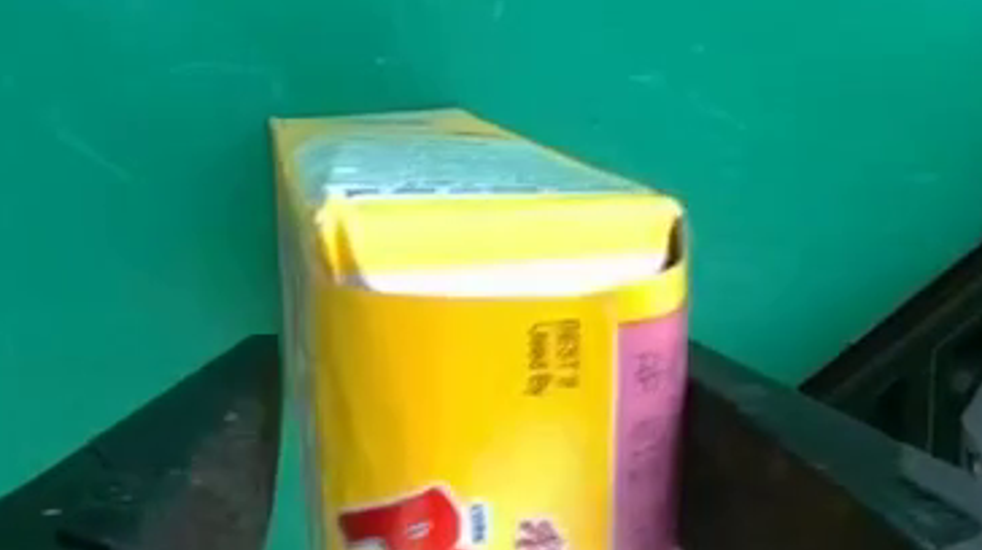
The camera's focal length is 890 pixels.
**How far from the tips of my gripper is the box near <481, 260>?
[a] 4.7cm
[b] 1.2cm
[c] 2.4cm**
[c]

